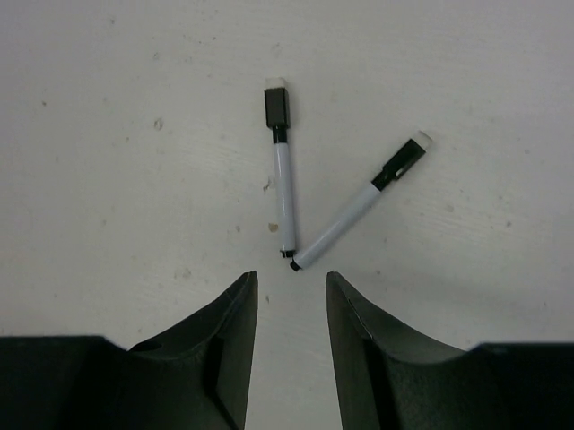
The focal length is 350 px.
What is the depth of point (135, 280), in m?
0.251
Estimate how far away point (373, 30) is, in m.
0.209
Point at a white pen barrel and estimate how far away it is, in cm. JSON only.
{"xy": [363, 201], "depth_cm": 20.8}
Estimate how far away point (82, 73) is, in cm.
25.1
